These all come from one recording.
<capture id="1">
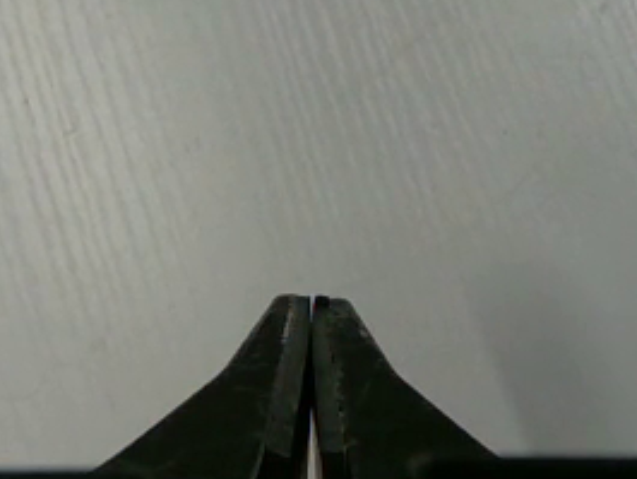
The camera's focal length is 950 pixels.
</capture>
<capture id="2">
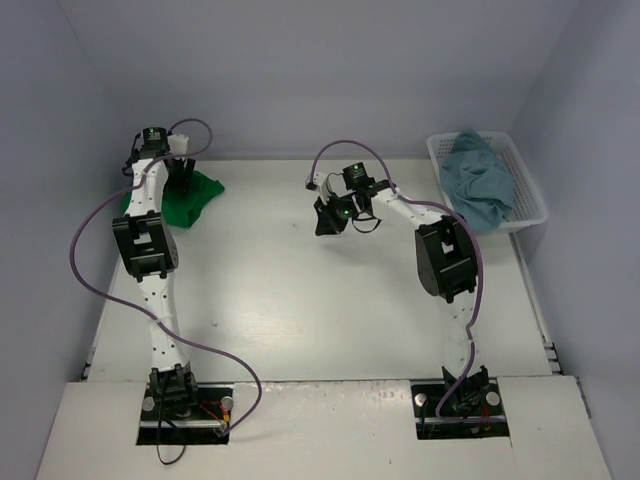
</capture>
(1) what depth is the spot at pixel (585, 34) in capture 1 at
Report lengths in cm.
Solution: 18.2
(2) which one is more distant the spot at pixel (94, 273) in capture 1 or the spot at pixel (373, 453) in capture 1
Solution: spot at pixel (94, 273) in capture 1
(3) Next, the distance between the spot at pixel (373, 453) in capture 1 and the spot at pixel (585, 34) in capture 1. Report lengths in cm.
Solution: 12.2
